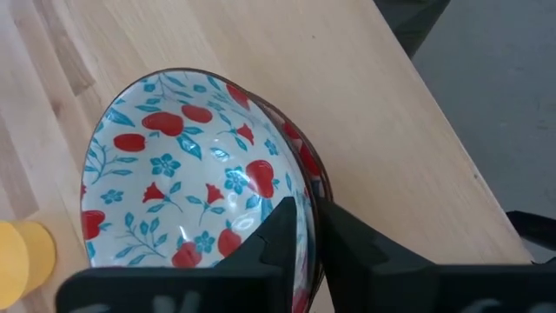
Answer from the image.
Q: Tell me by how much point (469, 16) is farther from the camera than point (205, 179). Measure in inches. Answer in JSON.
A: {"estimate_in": 37.8}
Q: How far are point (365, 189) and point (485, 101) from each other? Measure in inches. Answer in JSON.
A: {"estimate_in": 47.7}
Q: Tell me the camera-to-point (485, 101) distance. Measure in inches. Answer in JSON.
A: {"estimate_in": 43.0}
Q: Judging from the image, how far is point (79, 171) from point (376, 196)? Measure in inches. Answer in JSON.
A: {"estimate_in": 16.3}
